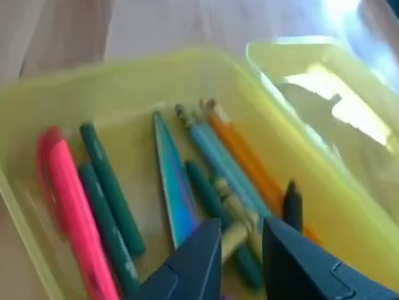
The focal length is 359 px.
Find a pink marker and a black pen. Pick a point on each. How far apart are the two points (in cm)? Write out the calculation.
Pink marker: at (73, 230), depth ≈ 15.2 cm
Black pen: at (290, 201), depth ≈ 18.4 cm
Difference across the image ≈ 10.1 cm
Depth difference = 18.4 − 15.2 = 3.2 cm
Straight-line distance = √(difference across the image² + depth difference²) = √(10.1² + 3.2²) = 10.6 cm
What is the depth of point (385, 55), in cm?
35.3
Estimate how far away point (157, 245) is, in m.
0.17
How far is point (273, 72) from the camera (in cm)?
27.9
